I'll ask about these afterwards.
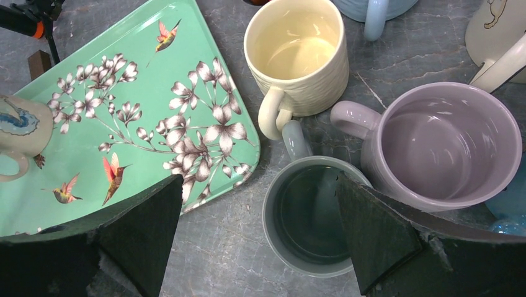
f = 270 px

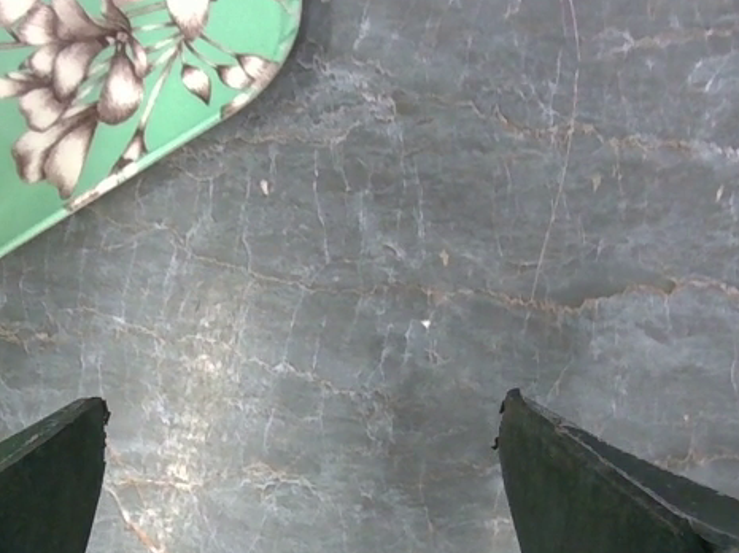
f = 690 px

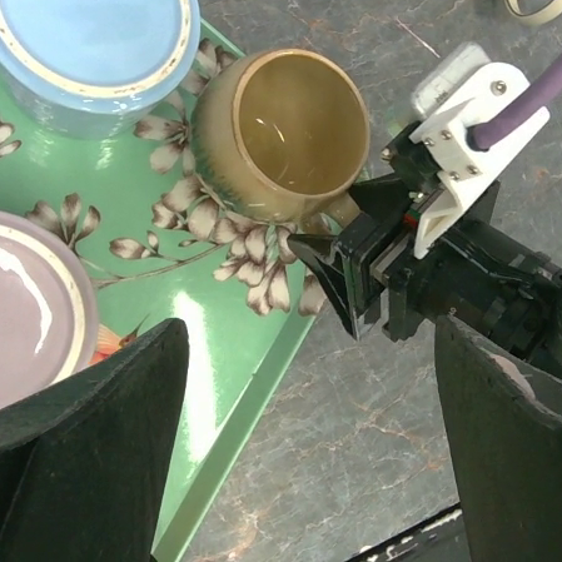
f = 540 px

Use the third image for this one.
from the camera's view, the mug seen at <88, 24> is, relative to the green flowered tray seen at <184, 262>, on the left.
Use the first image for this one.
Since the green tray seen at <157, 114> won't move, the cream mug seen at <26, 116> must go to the right in the image to meet it.
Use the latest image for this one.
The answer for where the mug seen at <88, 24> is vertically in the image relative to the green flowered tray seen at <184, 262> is up.
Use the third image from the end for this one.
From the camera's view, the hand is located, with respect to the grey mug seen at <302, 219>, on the left.
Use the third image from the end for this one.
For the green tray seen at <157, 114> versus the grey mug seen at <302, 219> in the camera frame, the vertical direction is up.
